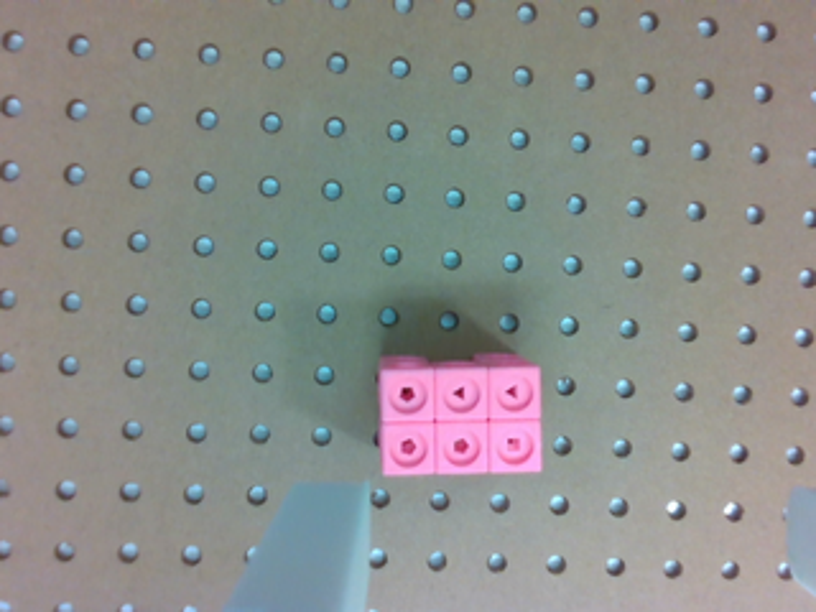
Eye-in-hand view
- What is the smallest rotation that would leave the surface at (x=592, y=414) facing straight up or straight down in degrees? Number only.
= 0
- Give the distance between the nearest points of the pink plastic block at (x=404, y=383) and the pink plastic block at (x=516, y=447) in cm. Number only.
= 2
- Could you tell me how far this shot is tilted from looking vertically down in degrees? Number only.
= 5
